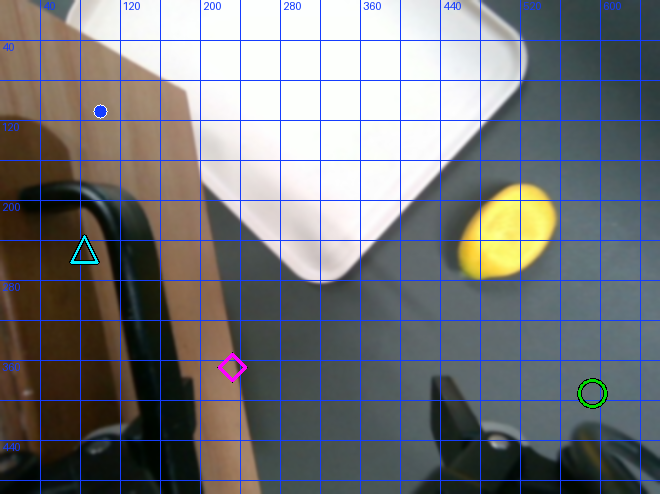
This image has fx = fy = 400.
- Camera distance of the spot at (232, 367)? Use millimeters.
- roughly 223 mm
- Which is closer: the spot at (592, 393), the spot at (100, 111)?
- the spot at (100, 111)
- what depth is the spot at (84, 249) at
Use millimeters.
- roughly 140 mm
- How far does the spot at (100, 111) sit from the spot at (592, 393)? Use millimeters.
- roughly 402 mm
